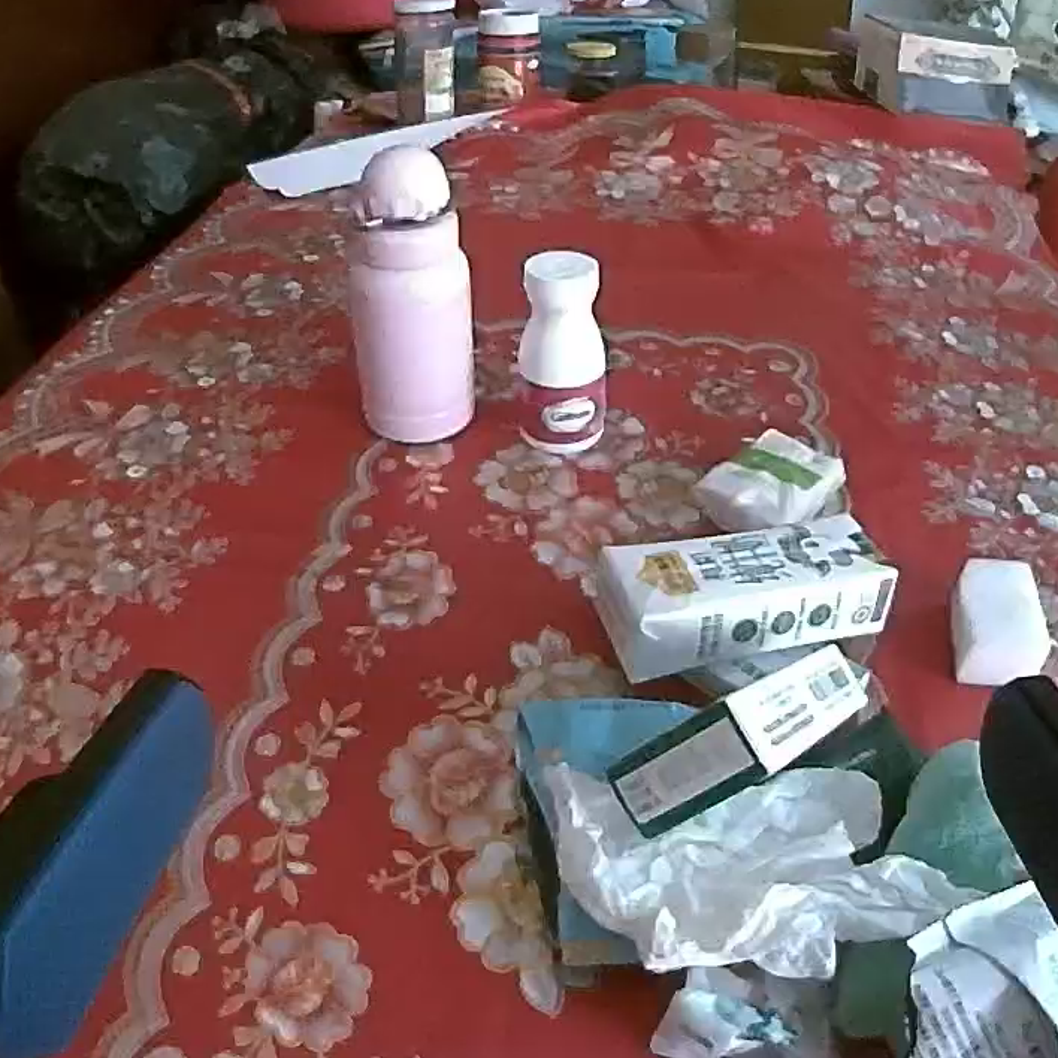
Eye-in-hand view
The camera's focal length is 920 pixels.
Suppose an object were set at the exact midpoint of the pink flask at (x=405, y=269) and the white bottle at (x=564, y=357). Would it show up left of the pink flask in the image?
(1) no
(2) yes
1

Which side of the pink flask is the inner side, facing the white bottle at (x=564, y=357), in the image, left or right?
(1) left
(2) right
2

